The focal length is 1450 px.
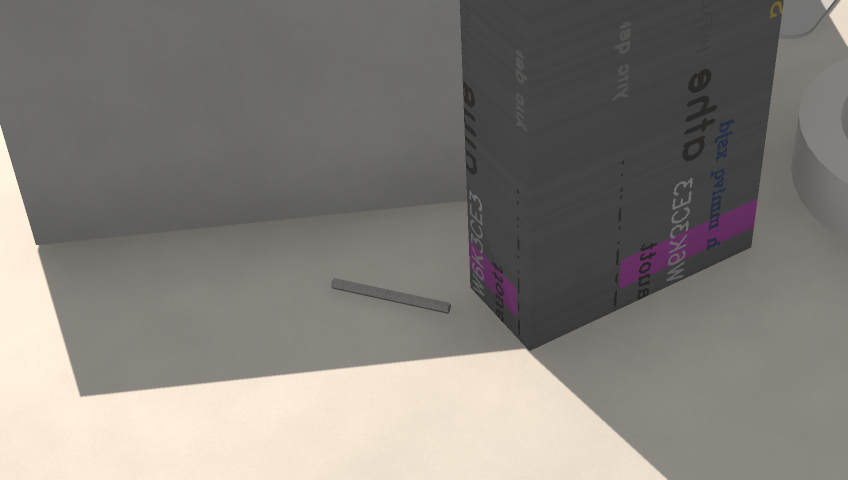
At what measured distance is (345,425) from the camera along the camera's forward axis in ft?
1.495

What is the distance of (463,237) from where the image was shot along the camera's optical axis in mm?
521

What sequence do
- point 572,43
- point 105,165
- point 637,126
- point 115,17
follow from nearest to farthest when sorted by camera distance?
point 572,43 < point 637,126 < point 115,17 < point 105,165

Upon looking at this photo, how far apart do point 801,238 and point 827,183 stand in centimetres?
2.1

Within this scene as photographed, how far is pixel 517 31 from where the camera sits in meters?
0.400

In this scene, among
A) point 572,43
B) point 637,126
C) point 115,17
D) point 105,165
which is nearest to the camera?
point 572,43

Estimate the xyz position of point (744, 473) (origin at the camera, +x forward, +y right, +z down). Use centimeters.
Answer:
(43.4, 9.6, 7.0)

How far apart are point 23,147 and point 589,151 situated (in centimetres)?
19.7

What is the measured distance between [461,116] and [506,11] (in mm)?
109

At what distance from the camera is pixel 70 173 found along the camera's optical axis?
0.507 m

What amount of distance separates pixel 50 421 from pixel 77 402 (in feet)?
0.035

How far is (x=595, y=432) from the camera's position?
17.66 inches

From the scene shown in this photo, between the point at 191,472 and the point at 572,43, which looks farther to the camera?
the point at 191,472

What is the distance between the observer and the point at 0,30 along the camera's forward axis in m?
0.467

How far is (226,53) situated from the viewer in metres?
0.482

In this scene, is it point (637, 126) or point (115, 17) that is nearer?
point (637, 126)

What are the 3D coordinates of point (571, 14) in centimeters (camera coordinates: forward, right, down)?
(39.9, 4.1, -6.2)

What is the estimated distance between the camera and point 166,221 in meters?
0.525

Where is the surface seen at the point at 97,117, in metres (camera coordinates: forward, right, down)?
(0.493, -0.111, -0.042)

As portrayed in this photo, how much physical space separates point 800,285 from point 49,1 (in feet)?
0.870

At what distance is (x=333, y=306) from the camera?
19.57 inches

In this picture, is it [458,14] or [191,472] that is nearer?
[191,472]

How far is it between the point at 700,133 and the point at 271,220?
0.532 feet
